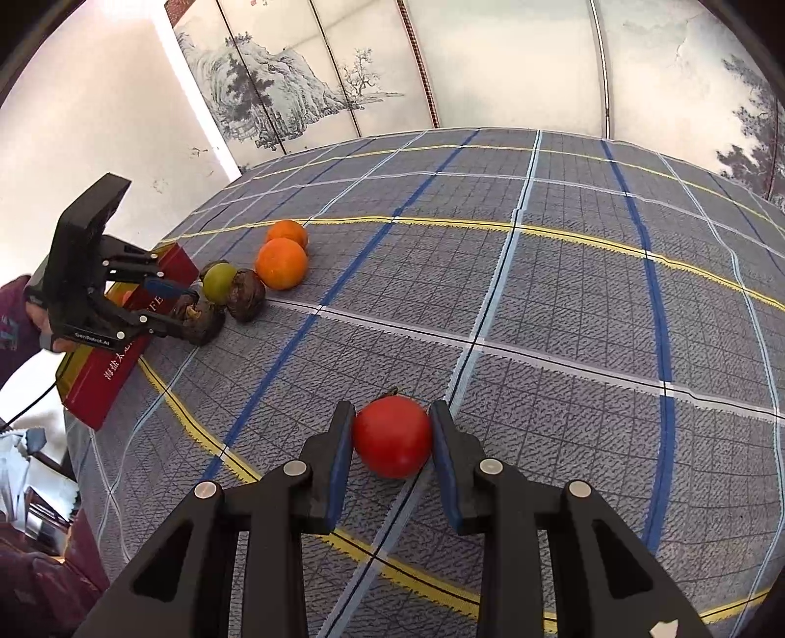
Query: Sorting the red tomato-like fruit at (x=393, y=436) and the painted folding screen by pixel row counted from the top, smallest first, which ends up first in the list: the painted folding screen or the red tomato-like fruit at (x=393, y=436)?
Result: The painted folding screen.
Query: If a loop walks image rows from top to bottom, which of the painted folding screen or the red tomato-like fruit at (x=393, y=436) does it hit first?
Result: The painted folding screen.
